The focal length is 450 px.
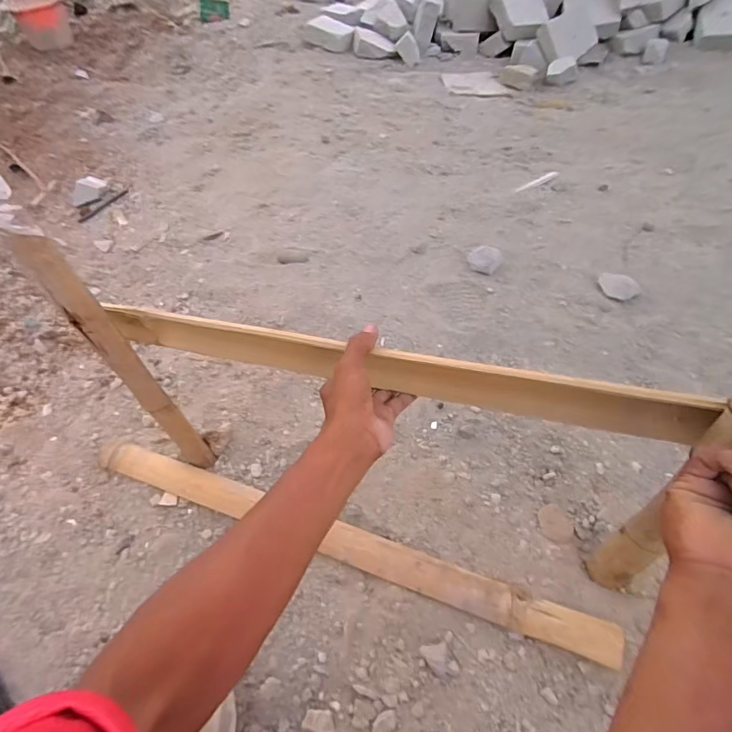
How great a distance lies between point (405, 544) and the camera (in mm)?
627

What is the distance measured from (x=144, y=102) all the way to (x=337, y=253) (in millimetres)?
1547

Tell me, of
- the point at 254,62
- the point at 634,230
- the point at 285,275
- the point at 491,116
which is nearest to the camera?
the point at 285,275

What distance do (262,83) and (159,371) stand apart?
1.672m

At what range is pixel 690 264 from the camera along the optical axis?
39.38 inches

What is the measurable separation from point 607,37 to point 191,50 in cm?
199.5

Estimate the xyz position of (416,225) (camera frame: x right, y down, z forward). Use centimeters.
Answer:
(12.7, -35.3, 113.5)

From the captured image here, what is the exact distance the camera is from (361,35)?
2.237 m

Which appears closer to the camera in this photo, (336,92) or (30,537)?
(30,537)

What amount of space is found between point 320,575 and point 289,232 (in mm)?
820

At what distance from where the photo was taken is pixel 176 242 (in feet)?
3.951

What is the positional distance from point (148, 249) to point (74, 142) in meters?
0.907

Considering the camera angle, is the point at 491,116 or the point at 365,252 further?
the point at 491,116

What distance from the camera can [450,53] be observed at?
7.177ft

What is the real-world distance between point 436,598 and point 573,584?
0.188 meters

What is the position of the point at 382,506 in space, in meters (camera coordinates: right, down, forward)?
(0.025, 0.212, 0.682)

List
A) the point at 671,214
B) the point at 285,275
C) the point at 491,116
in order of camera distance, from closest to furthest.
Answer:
the point at 285,275
the point at 671,214
the point at 491,116

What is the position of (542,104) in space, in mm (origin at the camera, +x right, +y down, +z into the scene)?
(699, -1033, 1785)

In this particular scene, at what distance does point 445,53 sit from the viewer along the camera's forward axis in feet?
7.136

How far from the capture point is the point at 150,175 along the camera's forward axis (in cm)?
148.4

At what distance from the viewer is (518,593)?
0.581 m

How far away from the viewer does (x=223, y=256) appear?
44.15 inches
